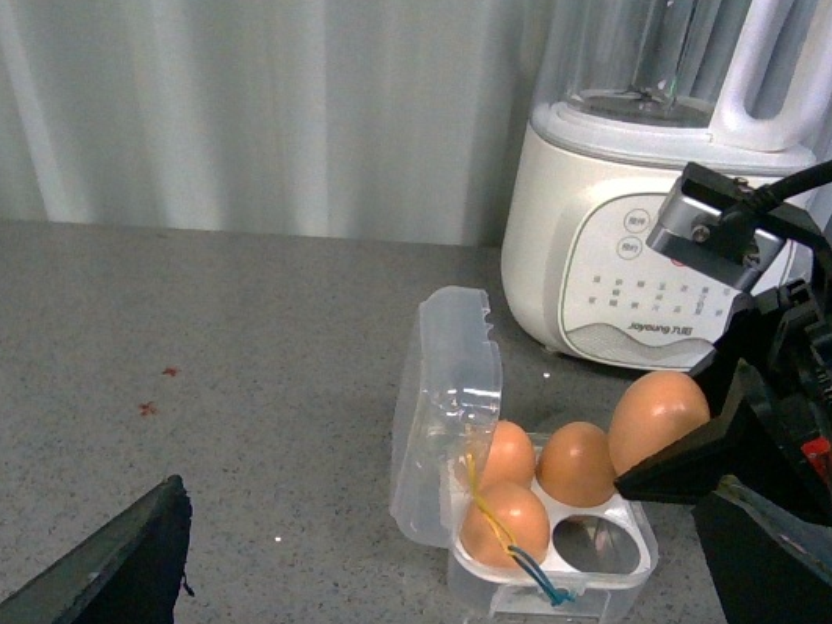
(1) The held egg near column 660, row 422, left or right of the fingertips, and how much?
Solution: right: 10.6 centimeters
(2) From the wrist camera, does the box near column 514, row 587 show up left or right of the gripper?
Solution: right
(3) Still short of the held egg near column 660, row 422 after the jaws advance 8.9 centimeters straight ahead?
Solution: yes
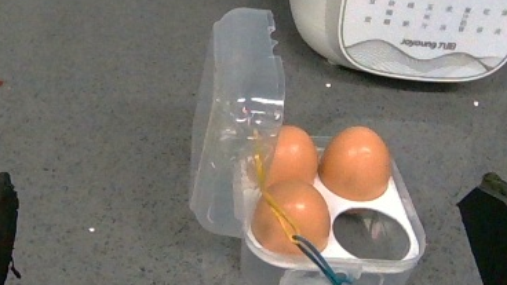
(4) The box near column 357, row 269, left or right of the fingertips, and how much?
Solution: right: 7.6 centimeters
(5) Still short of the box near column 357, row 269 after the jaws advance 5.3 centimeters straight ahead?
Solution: yes
